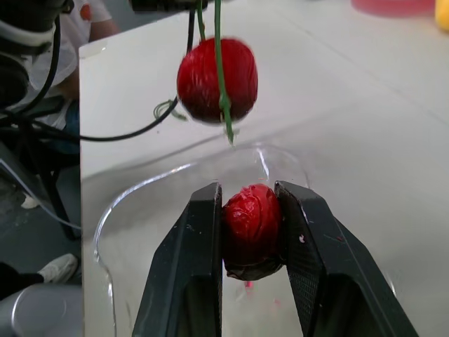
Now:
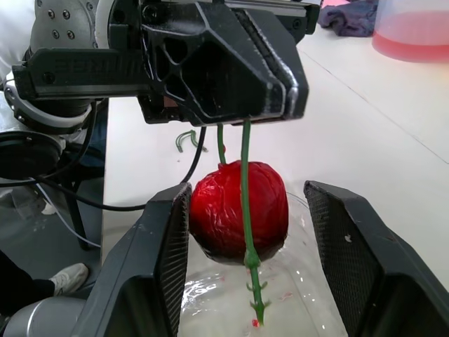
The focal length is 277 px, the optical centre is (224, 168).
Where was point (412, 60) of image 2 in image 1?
[389, 15]
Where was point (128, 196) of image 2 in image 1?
[106, 170]
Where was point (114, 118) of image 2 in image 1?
[86, 94]
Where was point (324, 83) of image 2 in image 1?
[302, 44]
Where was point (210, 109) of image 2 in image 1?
moved
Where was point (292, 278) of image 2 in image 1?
hidden
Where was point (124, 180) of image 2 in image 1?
[101, 154]
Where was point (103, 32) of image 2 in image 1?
out of view
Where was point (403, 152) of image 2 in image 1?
[383, 104]
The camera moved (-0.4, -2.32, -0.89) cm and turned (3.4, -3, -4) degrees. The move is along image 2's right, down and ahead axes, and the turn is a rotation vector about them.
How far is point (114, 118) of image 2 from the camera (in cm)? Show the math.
In image 1: (86, 94)
Lens distortion: small
Corrected for the turn = (86, 94) rotated by (-3.4, 3, 4) degrees = (110, 104)
Disparity in y = 104 − 118 = -14 px
Pixels from centre = 104 − 168 = -64 px
Depth = (focal length × move down − pixels from centre × move ahead) ÷ disparity = (277 × (-2.32) − (-64) × (-0.89)) ÷ (-14) = (-642.64 − 56.96) ÷ (-14) = -699.6 ÷ (-14) = 50.0 cm
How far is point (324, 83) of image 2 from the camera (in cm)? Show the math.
In image 1: (302, 44)
Lens distortion: small
Corrected for the turn = (302, 44) rotated by (-3.4, 3, 4) degrees = (324, 67)
Disparity in y = 67 − 83 = -16 px
Pixels from centre = 67 − 168 = -101 px
Depth = (focal length × move down − pixels from centre × move ahead) ÷ disparity = (277 × (-2.32) − (-101) × (-0.89)) ÷ (-16) = (-642.64 − 89.89) ÷ (-16) = -732.53 ÷ (-16) = 45.8 cm
